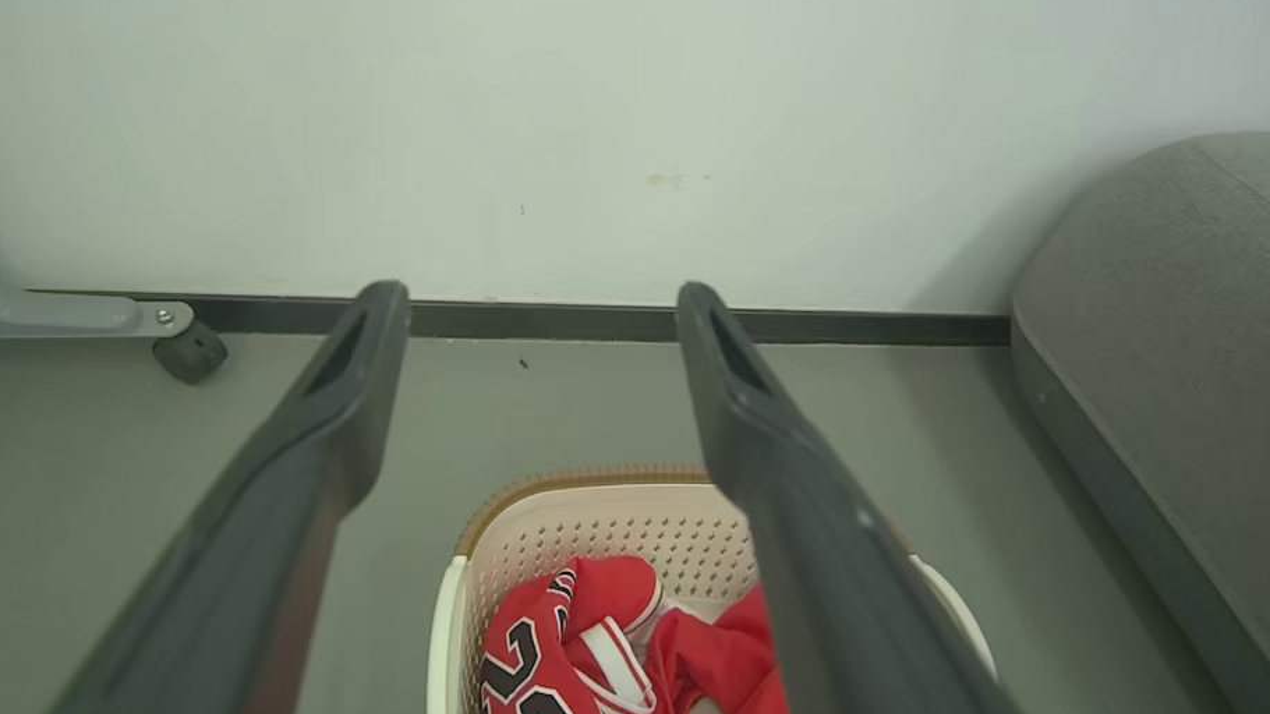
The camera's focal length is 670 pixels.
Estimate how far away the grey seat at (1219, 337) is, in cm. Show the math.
True size ≈ 42.6 cm
Edges: (1219, 135), (1219, 682)
Size in pixels = 682 - 135 = 547 px
Depth = focal length * true size / size in pixels = 670 * 42.6 / 547 = 52.2 cm
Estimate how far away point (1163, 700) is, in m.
0.504
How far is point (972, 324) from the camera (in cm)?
75.4
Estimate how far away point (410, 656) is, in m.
0.485
